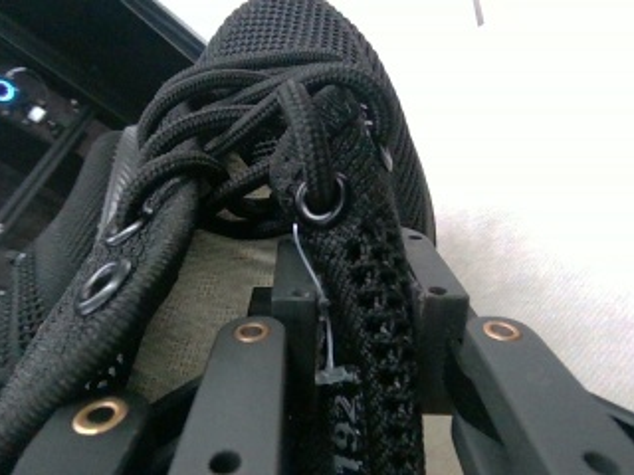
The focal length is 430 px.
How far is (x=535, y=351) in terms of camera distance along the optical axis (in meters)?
0.069

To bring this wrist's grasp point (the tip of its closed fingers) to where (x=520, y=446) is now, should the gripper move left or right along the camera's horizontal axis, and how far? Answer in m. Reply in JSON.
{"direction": "right", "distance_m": 0.018}

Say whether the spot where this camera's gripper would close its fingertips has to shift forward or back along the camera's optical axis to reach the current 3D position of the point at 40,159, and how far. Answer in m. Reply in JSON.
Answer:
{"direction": "forward", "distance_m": 1.166}

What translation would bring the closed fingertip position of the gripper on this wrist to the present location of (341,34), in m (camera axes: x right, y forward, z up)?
(0.000, 0.012, 0.067)

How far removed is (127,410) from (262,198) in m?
0.053

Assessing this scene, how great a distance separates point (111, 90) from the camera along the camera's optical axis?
141.8 centimetres

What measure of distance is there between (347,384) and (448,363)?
19mm

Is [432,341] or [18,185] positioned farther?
[18,185]

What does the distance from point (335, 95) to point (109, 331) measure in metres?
0.063

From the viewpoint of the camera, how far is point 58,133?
4.345 ft

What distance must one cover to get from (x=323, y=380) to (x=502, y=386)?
31 millimetres

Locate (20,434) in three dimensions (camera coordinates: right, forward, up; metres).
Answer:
(-0.043, 0.062, -0.029)

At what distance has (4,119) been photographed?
1237mm

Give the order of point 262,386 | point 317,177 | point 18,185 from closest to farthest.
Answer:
point 262,386
point 317,177
point 18,185

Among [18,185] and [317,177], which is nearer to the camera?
[317,177]

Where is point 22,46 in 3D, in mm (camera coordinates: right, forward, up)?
(-870, 1250, 566)

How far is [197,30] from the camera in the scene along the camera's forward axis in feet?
4.371

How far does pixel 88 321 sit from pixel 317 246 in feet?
0.141

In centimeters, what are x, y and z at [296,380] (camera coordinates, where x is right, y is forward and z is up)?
(-0.4, 7.8, -2.6)

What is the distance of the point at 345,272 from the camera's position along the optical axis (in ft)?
0.268

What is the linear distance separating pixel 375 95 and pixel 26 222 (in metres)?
1.358

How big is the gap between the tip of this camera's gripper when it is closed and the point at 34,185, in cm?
135.9

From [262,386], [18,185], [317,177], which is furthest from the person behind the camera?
[18,185]

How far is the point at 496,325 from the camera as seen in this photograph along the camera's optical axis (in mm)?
77

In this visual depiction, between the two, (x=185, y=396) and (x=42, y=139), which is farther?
(x=42, y=139)

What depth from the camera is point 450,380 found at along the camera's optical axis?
0.253 feet

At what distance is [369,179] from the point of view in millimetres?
88
